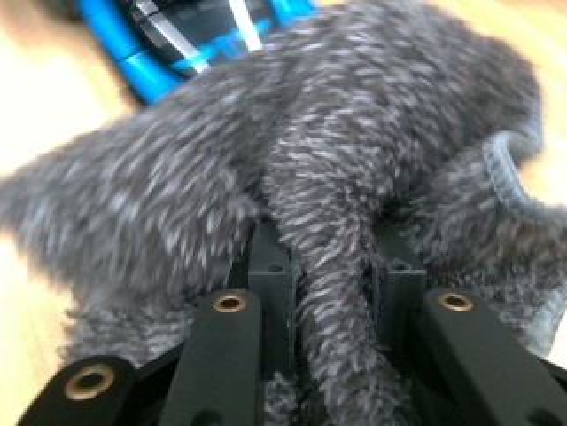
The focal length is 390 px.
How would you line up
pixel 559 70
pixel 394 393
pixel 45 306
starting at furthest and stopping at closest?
1. pixel 559 70
2. pixel 45 306
3. pixel 394 393

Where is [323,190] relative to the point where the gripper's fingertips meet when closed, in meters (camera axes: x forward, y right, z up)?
(-0.033, -0.002, 0.011)

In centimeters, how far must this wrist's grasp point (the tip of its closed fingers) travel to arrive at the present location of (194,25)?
8.5

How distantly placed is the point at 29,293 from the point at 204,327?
0.263 feet

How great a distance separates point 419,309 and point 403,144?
1.34 inches

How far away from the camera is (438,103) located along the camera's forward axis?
82mm

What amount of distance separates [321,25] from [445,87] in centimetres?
3.0

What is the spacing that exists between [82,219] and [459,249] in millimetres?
81

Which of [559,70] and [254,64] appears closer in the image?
[254,64]

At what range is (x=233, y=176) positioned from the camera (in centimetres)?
8.4

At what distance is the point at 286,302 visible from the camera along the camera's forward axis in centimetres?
7.1

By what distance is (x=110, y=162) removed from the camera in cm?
7.9

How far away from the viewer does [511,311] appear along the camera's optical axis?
3.36 inches

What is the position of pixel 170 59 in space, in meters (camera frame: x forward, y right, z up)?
(0.132, -0.039, 0.053)

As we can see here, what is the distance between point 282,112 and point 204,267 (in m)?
0.038

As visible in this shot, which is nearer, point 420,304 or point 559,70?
point 420,304

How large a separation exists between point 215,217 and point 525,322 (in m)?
0.073

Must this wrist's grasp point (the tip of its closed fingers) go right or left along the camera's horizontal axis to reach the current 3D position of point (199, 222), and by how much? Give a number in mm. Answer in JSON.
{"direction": "left", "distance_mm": 28}

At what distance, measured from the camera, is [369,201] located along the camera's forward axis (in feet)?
0.264

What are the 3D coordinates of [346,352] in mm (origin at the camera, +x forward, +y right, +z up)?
(69, 11, -25)

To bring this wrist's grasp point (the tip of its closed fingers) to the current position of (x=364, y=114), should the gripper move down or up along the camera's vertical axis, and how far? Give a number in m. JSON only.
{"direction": "up", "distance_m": 0.027}

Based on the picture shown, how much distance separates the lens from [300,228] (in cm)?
7.8

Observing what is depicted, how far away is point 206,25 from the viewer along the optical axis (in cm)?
13.2

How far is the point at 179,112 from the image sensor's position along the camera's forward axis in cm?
8.2

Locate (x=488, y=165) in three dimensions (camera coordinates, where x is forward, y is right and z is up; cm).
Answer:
(8.2, 4.4, 1.0)

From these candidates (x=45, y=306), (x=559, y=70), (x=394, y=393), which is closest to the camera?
(x=394, y=393)

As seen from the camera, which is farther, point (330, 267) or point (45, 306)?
point (45, 306)
